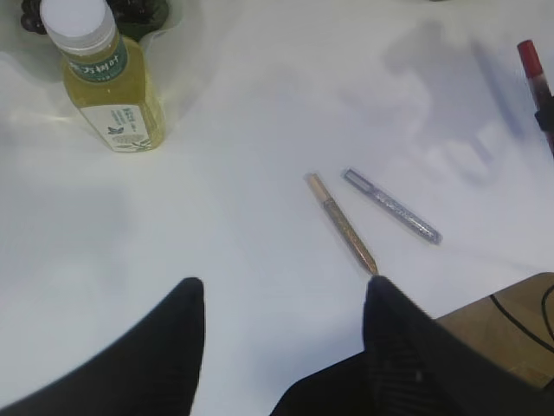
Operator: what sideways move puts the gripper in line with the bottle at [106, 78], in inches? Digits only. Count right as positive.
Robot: -4.9
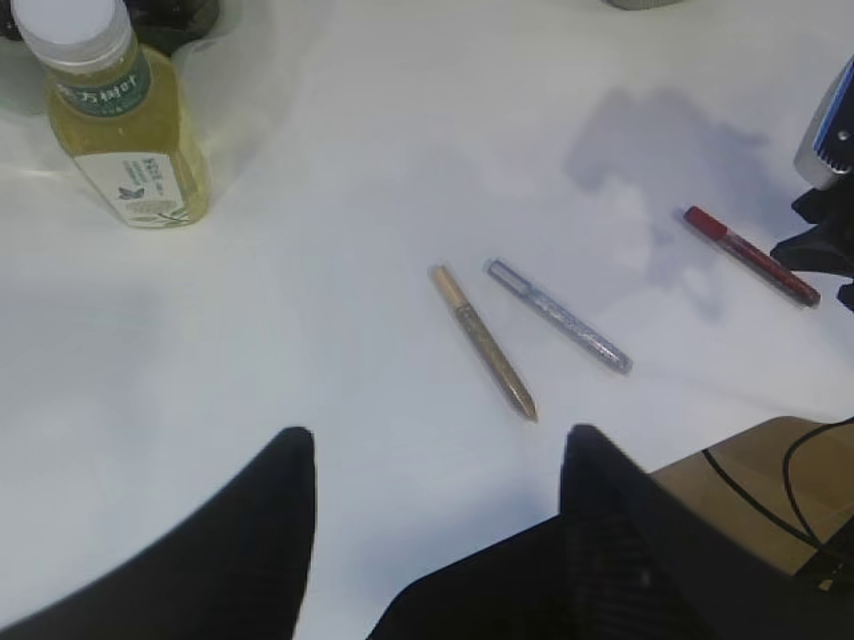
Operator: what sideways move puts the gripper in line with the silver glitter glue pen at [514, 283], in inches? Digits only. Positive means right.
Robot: 2.3
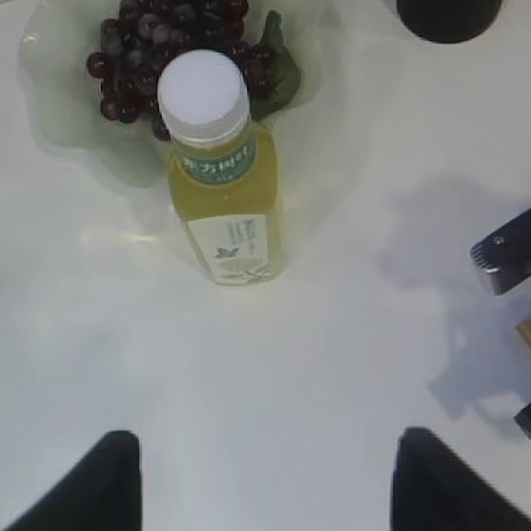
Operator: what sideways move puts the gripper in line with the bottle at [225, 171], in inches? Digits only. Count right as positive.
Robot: -0.7
